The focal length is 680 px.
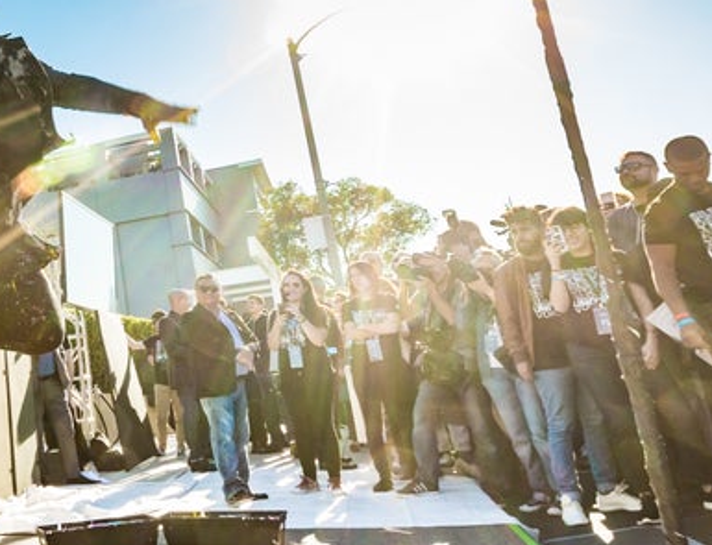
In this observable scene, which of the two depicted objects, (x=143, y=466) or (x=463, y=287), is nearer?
(x=463, y=287)

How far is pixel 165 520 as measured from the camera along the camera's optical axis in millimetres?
5050

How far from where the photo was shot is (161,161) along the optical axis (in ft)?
95.0

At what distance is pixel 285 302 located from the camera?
23.8 ft

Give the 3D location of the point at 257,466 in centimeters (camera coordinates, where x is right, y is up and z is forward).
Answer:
(-135, -258, 938)

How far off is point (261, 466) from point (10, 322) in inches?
300

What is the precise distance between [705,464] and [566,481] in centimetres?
97

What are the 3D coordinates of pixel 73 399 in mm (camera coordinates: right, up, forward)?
(-3993, -1785, 9441)

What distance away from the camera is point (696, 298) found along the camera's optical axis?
4915 mm

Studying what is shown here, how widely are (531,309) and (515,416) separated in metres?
0.99

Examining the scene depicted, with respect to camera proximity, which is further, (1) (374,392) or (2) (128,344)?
(2) (128,344)

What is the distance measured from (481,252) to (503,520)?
2302 millimetres

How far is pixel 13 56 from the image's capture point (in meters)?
2.26

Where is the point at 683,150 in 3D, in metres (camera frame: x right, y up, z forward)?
(2.23, 0.86, 4.88)

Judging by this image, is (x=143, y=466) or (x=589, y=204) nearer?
(x=589, y=204)

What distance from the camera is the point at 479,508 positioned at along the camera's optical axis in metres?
5.85

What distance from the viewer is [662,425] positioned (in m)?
5.29

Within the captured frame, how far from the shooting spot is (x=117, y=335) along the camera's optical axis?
38.8ft

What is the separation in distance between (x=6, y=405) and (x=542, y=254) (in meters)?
6.33

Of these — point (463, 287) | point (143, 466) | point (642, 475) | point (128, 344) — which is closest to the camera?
point (642, 475)

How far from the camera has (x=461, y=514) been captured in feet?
18.7

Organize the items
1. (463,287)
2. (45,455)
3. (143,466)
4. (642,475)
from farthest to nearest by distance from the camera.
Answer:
(143,466) → (45,455) → (463,287) → (642,475)

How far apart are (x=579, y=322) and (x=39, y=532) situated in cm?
424
